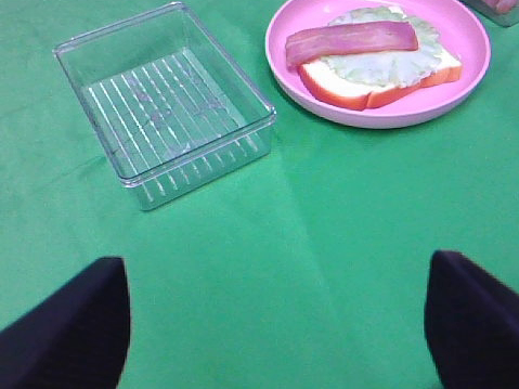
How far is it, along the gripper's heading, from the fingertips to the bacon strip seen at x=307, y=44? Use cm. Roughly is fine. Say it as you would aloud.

Forty-two centimetres.

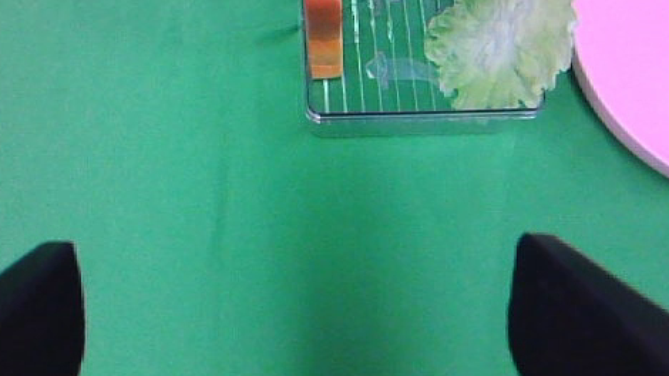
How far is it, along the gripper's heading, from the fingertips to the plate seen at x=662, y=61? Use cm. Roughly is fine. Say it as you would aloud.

Thirty-two centimetres.

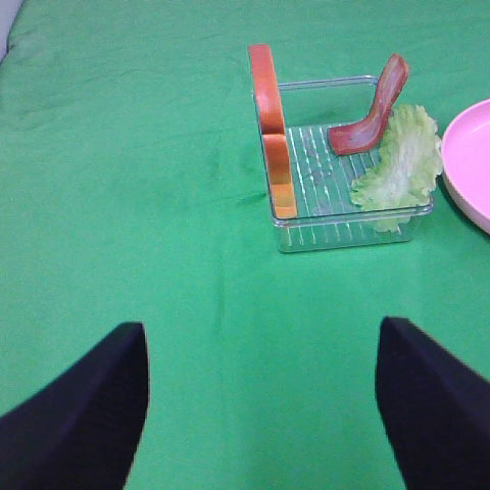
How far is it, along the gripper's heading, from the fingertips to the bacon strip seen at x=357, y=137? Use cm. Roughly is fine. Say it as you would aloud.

Forty-three centimetres.

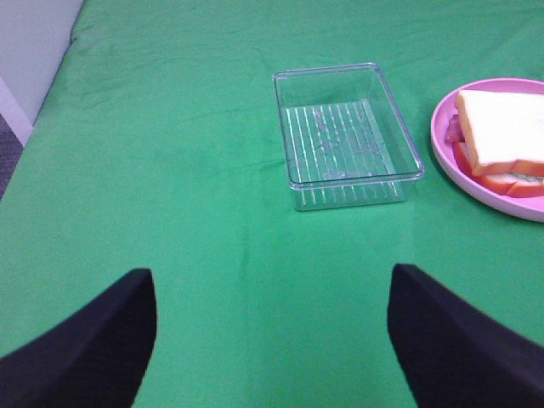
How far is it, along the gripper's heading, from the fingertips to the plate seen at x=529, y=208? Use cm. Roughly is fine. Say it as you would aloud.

Twenty-six centimetres.

